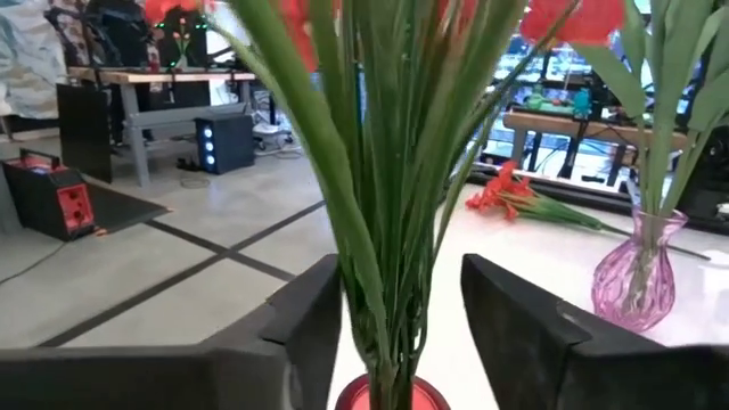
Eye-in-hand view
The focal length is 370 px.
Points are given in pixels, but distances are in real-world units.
Could you work out the distance between point column 672, row 132 and point column 193, row 313? Tell me briefly. Somewhere around 1.70 m.
Checking: how far is point column 193, row 313 from my camera right now? Tell me briefly. 1.57 m, roughly.
From where the camera stands, is point column 195, row 325 or point column 322, row 229 closer? Answer in a sentence. Point column 195, row 325 is closer.
In this picture, how far from the camera is point column 96, row 288? Tell me briefly. About 1.68 m.
Out of point column 672, row 132 and point column 179, row 125, which one is the farther away? Answer in a sentence. Point column 179, row 125 is further.
what is distance of point column 108, row 262 to the camera
Tell me briefly. Roughly 1.89 m.
